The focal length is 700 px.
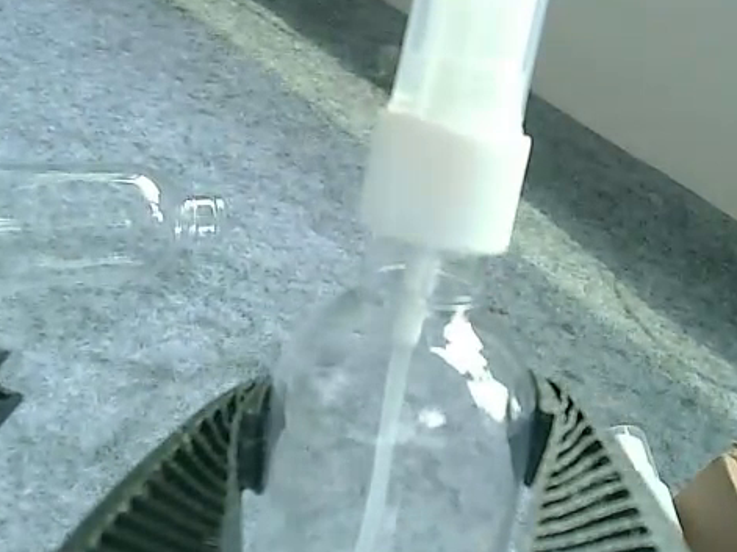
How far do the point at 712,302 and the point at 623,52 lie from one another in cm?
16.6

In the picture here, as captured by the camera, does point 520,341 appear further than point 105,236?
Yes

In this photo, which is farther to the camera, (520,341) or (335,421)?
(520,341)

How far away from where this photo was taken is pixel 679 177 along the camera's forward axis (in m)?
0.434

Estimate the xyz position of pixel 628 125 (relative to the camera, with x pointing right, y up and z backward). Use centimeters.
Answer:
(16.4, 9.5, -44.1)

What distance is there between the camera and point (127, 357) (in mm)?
237

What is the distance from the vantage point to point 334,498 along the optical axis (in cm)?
10.1

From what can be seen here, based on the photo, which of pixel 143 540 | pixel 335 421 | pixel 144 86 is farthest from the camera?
pixel 144 86

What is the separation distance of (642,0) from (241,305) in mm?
304

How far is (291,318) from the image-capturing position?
26.8cm

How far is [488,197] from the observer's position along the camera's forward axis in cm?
9.3

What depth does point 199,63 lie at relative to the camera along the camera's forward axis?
37.3 cm

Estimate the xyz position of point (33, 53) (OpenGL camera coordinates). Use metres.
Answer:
(-0.158, 0.105, -0.337)

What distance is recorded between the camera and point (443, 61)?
88mm

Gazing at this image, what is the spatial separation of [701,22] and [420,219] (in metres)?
0.374

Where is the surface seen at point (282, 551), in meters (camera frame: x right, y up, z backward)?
(-0.013, -0.041, -0.106)

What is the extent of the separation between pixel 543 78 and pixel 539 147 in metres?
0.070

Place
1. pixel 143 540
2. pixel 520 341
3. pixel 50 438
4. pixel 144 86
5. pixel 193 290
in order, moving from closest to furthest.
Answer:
pixel 143 540, pixel 50 438, pixel 193 290, pixel 520 341, pixel 144 86

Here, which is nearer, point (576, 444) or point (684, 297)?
point (576, 444)

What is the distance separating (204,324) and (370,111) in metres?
0.183

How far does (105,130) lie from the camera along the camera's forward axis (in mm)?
313

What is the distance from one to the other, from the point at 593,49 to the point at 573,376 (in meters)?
0.239

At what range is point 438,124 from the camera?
0.295 feet
